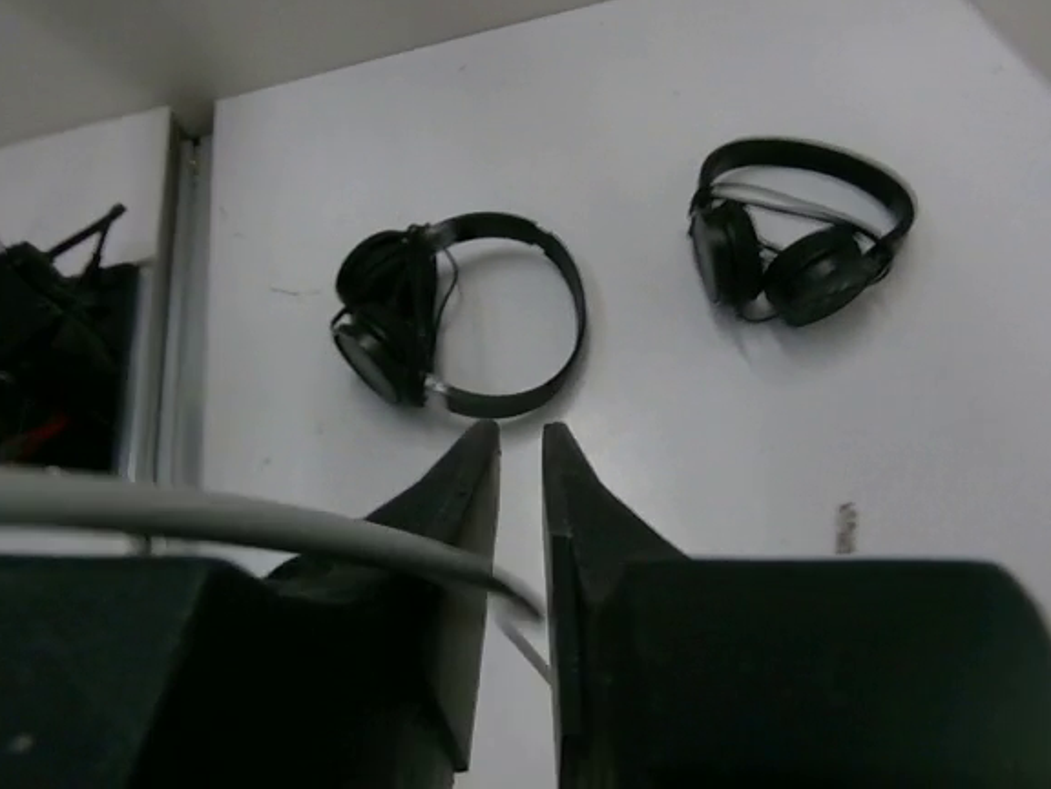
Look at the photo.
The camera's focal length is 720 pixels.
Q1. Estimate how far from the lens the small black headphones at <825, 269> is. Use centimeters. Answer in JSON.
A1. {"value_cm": 43.5}

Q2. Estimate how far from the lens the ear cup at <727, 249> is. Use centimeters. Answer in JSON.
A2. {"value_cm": 45.6}

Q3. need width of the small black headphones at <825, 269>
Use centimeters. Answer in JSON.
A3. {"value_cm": 13.5}

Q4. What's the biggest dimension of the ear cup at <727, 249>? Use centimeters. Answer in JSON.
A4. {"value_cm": 6.5}

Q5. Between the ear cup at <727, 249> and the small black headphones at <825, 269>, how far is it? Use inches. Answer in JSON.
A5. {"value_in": 2.4}

